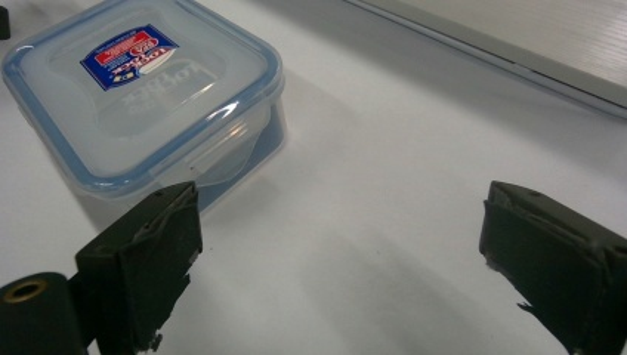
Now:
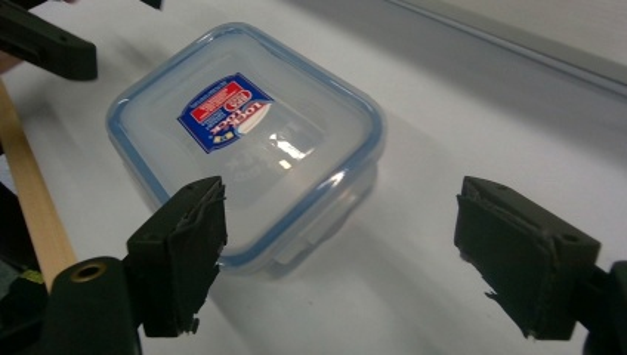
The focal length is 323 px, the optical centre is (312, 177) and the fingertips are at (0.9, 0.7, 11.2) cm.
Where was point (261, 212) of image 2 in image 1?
[149, 140]
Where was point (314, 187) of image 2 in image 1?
[205, 116]
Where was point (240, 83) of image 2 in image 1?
[149, 32]
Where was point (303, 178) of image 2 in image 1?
[196, 109]
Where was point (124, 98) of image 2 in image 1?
[28, 44]
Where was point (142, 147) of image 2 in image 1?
[38, 87]
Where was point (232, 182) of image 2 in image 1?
[126, 115]
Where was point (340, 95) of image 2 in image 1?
[243, 42]
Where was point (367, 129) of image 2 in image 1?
[263, 69]
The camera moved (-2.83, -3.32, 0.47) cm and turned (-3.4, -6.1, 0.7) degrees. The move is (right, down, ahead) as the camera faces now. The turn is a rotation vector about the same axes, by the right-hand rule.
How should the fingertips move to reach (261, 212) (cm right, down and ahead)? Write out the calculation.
Same point in image 1: (149, 140)
Lens distortion: small
Corrected for the turn = (149, 140) rotated by (3.4, 6.1, -0.7) degrees = (188, 124)
Shift in y = 124 - 212 = -88 px
Pixels from centre = 124 - 177 = -53 px
Depth = (focal length × move down - pixels from centre × move ahead) / shift = (323 × (-3.32) - (-53) × 0.47) / (-88) = (-1072.36 - (-24.91)) / (-88) = -1047.45 / (-88) = 11.9 cm
Right of the camera = (x - centre x) × depth / focal length = (261 - 312) × 11.9 / 323 = -1.9 cm
Down from the camera = (y - centre y) × depth / focal length = (212 - 177) × 11.9 / 323 = 1.3 cm
From the fingertips = (right, down, depth) - fingertips = (-1.9, 1.3, 11.9) - (0.9, 0.7, 11.2) = (-2.8, 0.6, 0.7) cm
Between the fingers? maybe
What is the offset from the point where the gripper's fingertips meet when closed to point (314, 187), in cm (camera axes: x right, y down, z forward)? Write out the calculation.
Same point in image 1: (205, 116)
Lens distortion: small
Corrected for the turn = (205, 116) rotated by (3.4, 6.1, -0.7) degrees = (240, 99)
Shift in y = 99 - 187 = -88 px
Pixels from centre = 99 - 177 = -78 px
Depth = (focal length × move down - pixels from centre × move ahead) / shift = (323 × (-3.32) - (-78) × 0.47) / (-88) = (-1072.36 - (-36.66)) / (-88) = -1035.7 / (-88) = 11.8 cm
Right of the camera = (x - centre x) × depth / focal length = (314 - 312) × 11.8 / 323 = 0.1 cm
Down from the camera = (y - centre y) × depth / focal length = (187 - 177) × 11.8 / 323 = 0.4 cm
From the fingertips = (right, down, depth) - fingertips = (0.1, 0.4, 11.8) - (0.9, 0.7, 11.2) = (-0.8, -0.3, 0.6) cm
Between the fingers? maybe
